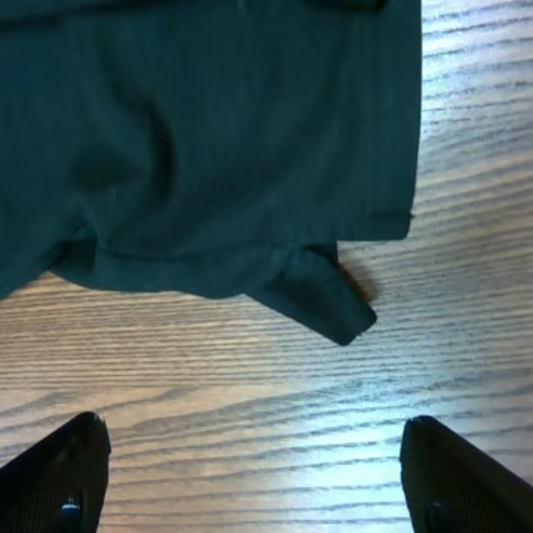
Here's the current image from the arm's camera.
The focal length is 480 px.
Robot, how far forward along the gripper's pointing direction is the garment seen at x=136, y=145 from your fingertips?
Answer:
5.2 in
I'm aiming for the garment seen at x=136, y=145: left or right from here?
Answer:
Left
